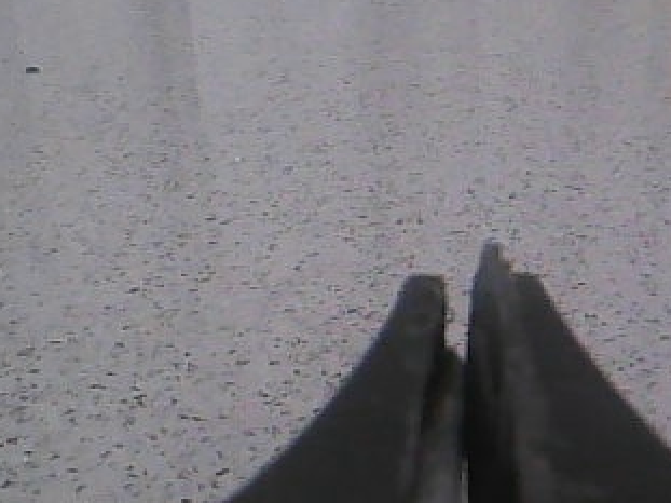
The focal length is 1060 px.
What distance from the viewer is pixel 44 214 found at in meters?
0.386

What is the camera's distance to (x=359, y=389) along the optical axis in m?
0.096

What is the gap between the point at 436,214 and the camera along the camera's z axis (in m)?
0.365

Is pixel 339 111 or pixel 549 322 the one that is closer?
pixel 549 322

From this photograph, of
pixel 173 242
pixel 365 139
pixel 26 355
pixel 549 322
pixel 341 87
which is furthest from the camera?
pixel 341 87

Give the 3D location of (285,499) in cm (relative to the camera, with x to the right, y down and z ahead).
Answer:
(-0.3, 1.7, 7.7)

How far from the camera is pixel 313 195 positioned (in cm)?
38.5

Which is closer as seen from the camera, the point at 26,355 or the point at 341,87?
the point at 26,355

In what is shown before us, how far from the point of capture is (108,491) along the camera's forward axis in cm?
25.4

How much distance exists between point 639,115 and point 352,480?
1.279 ft

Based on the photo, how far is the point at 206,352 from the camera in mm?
300

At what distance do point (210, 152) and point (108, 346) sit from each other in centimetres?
13.8

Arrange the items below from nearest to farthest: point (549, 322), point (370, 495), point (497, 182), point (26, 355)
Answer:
point (370, 495), point (549, 322), point (26, 355), point (497, 182)

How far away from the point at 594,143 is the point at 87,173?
0.645 ft

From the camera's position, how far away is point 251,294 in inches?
12.84

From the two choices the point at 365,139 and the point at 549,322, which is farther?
the point at 365,139

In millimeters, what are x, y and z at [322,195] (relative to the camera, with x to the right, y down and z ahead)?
(-5, -20, 385)

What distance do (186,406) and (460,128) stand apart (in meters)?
0.202

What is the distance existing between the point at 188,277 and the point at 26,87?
0.712 ft

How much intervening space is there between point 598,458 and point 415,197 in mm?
303

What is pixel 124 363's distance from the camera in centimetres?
29.9

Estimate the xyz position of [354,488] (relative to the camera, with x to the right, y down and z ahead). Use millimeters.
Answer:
(2, 16, 77)

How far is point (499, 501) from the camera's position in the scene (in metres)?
0.090
